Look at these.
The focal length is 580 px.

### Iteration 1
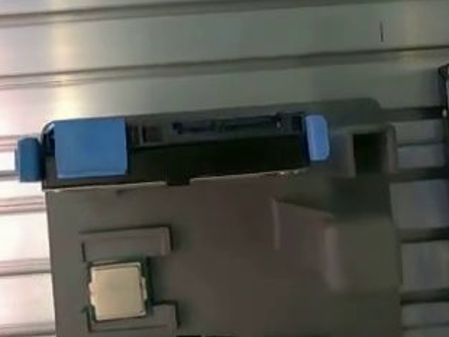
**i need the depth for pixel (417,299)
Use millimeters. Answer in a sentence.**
Measured from the camera, pixel (417,299) is 390 mm away.


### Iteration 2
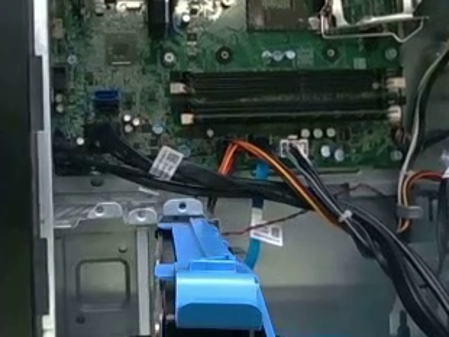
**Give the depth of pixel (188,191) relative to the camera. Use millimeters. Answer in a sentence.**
The estimated depth of pixel (188,191) from the camera is 337 mm.

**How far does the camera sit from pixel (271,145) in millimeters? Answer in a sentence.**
Pixel (271,145) lies at roughly 387 mm from the camera.

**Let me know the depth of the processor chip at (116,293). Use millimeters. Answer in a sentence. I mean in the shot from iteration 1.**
From the lens, the processor chip at (116,293) is about 345 mm away.

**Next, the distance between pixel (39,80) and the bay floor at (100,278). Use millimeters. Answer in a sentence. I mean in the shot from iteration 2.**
The distance from pixel (39,80) to the bay floor at (100,278) is 202 mm.


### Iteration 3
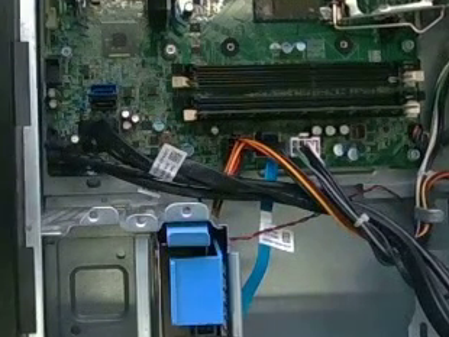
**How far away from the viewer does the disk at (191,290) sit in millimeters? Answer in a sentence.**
The camera is separated from the disk at (191,290) by 226 mm.

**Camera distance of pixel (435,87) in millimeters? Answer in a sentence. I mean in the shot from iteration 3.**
From the lens, pixel (435,87) is about 396 mm away.

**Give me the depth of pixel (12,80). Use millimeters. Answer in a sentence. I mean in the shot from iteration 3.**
Seen from the camera, pixel (12,80) lies at a depth of 201 mm.

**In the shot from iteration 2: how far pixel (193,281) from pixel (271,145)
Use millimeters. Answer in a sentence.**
distance from pixel (193,281) to pixel (271,145) is roughly 270 mm

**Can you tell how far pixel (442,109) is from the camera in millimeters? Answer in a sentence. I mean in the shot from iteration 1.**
The distance between the lens and pixel (442,109) is 390 mm.

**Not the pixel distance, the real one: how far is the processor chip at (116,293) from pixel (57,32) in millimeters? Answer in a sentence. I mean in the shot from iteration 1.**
The 3D distance between the processor chip at (116,293) and pixel (57,32) comes to 169 mm.

